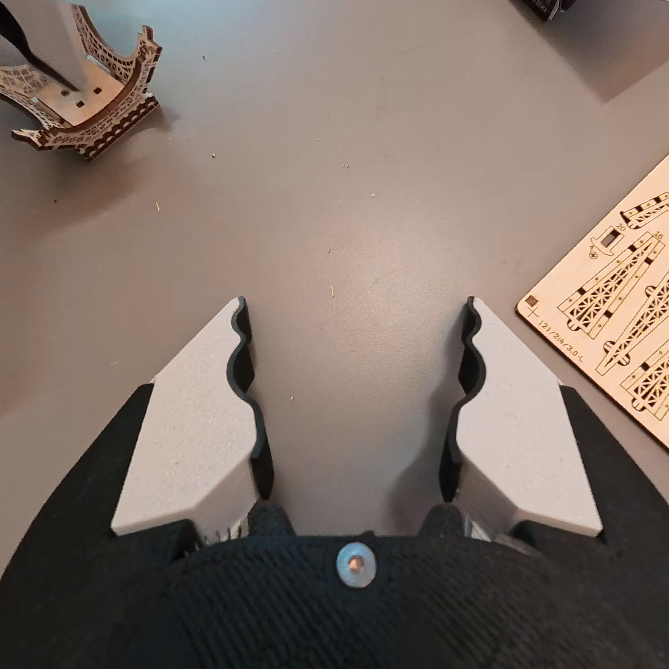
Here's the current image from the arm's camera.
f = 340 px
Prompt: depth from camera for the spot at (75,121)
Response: Estimated at 17.2 centimetres.

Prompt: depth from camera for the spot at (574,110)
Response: Estimated at 16.8 centimetres.

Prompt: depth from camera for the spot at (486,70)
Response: Estimated at 17.7 centimetres.

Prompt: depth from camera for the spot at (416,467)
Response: Estimated at 13.5 centimetres.

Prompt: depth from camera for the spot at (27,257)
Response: Estimated at 16.9 centimetres.

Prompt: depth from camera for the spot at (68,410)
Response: Estimated at 15.0 centimetres.

